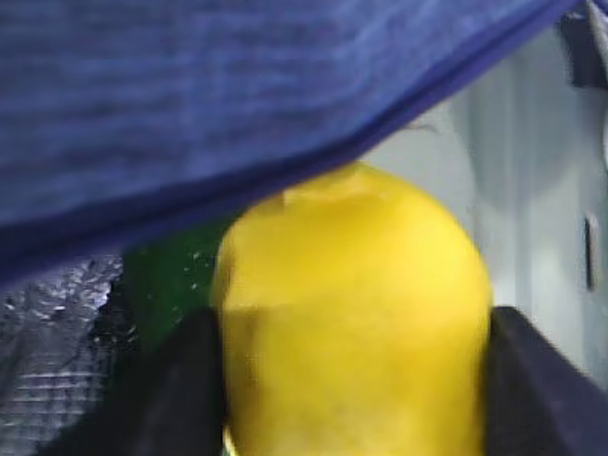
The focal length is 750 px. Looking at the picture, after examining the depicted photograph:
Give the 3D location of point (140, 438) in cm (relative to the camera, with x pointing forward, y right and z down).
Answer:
(8.4, -1.8, 2.3)

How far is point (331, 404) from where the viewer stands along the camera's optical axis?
0.10m

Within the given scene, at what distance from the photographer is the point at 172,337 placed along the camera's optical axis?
4.22 inches

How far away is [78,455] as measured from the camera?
0.264ft

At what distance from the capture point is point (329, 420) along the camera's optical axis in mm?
105

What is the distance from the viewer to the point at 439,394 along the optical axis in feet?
0.34

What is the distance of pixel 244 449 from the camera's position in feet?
0.36

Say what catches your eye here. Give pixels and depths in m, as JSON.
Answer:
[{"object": "lemon", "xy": [352, 360], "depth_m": 0.103}]

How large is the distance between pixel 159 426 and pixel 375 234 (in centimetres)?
3.8

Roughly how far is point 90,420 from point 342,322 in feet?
0.11

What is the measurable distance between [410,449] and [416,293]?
2.2cm

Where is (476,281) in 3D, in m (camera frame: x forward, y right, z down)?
(0.109, 0.025, 0.008)

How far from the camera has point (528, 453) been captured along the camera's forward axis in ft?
0.31

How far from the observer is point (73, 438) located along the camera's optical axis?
8.4cm
